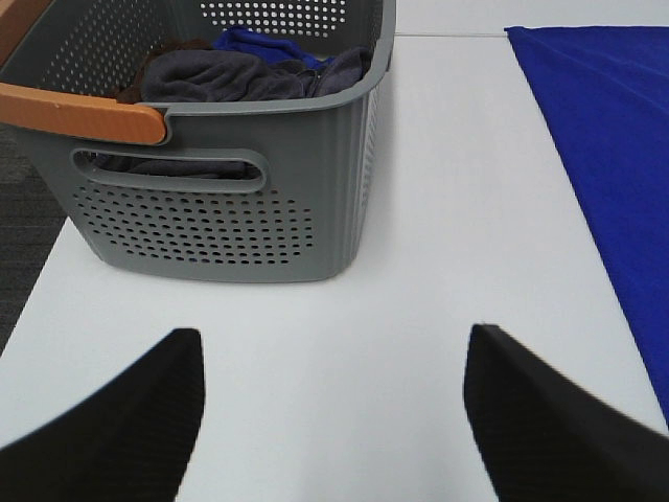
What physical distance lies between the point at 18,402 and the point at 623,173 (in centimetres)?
55.7

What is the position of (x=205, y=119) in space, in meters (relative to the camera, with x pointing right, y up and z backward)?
(-0.070, 0.059, -0.283)

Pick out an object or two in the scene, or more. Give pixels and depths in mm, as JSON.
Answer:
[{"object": "orange-brown handle", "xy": [84, 113], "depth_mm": 281}]

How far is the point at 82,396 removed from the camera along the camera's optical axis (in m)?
0.371

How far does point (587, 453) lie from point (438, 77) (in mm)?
600

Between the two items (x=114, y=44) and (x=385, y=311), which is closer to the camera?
(x=385, y=311)

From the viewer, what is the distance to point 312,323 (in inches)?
16.02

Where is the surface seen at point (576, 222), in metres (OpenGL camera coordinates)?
(0.221, 0.005, -0.472)

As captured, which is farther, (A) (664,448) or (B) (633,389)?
(B) (633,389)

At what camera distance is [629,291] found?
0.423 m

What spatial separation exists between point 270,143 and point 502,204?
0.274 m

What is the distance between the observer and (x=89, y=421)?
0.078 metres

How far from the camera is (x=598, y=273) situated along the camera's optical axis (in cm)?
43.6

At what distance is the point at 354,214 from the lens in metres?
0.387

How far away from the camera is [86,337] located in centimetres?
40.1

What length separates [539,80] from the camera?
61.6cm

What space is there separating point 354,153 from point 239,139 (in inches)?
2.94

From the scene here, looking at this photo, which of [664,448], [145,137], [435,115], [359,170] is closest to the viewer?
[664,448]
